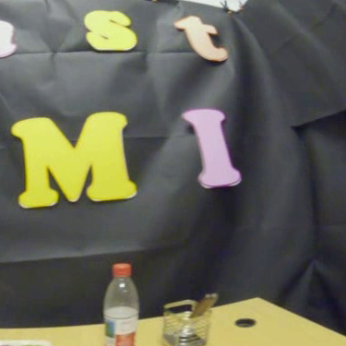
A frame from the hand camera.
[request] Looking at this photo, what's the depth of the point at <228, 91>, in millimetres? A rough figure will do.
[reply] ~1127 mm
[request] Straight-line distance, the plastic bottle located at <121, 310> to the point at <274, 299>, in millimetres? A rough figure will do.
[reply] ~805 mm
[request] Depth estimate for the point at <114, 27>, please. Answer in millimetres. A rough figure will do.
[reply] ~1058 mm
[request] State how much farther from the camera the point at <4, 316> is than the plastic bottle located at <121, 310>. Answer in millimetres. A rough figure will do.
[reply] ~196 mm
[request] Is the point at <282, 174> nearer the camera than the point at <111, 195>, or is it the reverse?
[reply] the point at <111, 195>
[request] What's the depth of the point at <274, 299> in this frame, in millimetres? A rough figure will do.
[reply] ~1024 mm
[request] Measure the point at <111, 195> to the point at <282, 174>, straight line. Answer in millimetres. A rough figure will do.
[reply] ~675 mm
[request] Can you tell how far the point at <61, 2> is from the camera, in millimetres? A rough figure will do.
[reply] ~1011 mm
